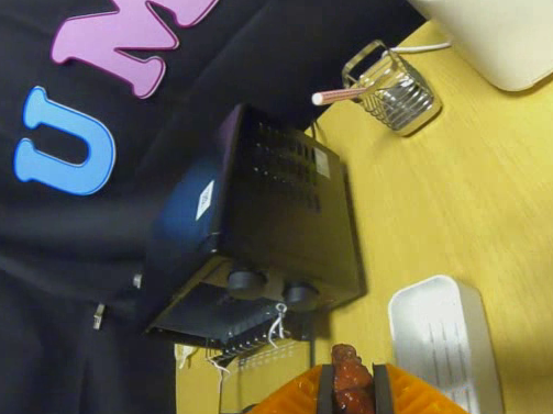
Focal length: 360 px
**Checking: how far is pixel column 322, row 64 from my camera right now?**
Its depth is about 70.1 centimetres.

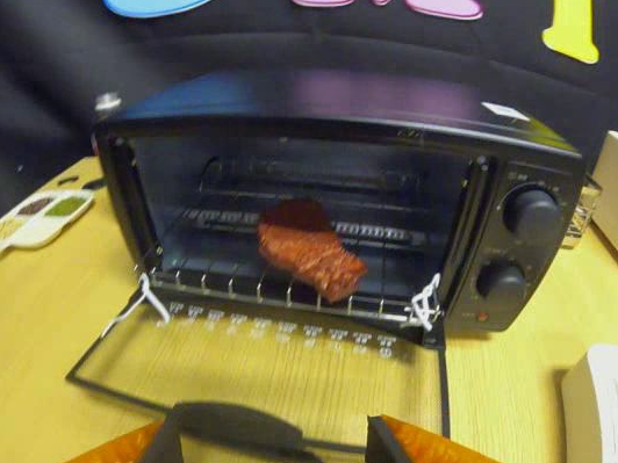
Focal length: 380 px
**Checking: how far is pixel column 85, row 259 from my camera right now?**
Its depth is about 37.8 centimetres.

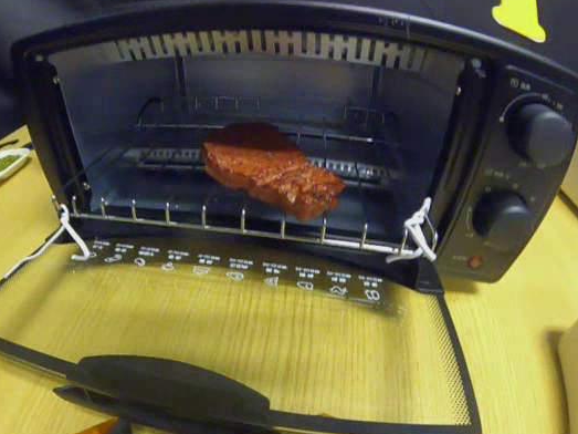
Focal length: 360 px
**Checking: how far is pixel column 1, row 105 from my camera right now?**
Its depth is about 56.9 centimetres.

